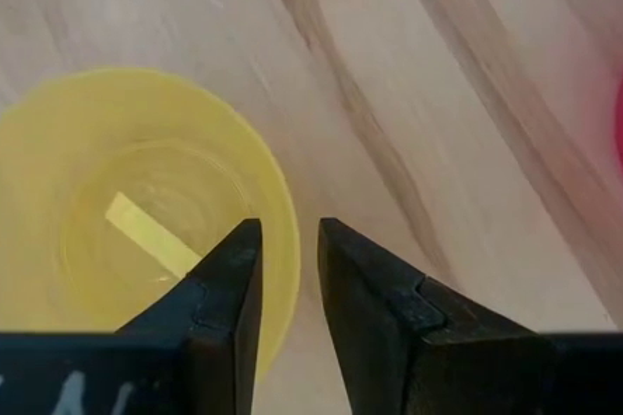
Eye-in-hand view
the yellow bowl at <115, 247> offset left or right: left: 6.6 centimetres
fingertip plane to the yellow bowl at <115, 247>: 6.6 centimetres
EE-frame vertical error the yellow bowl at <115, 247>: down: 3.9 centimetres
